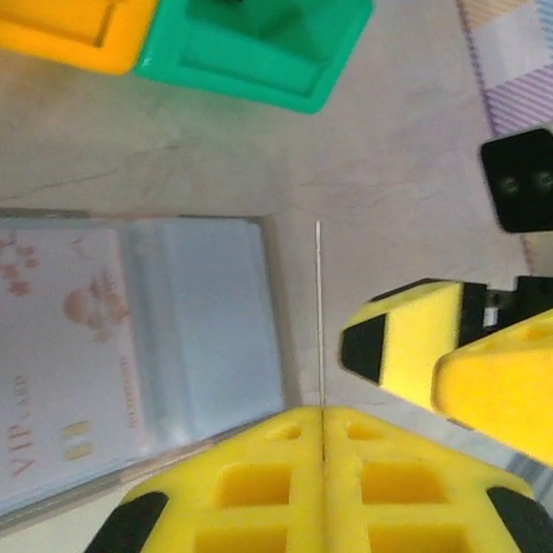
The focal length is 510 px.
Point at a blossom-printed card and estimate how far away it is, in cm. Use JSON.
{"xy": [44, 318], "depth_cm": 17.7}
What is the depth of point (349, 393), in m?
0.306
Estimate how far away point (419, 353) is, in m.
0.204
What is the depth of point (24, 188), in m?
0.189
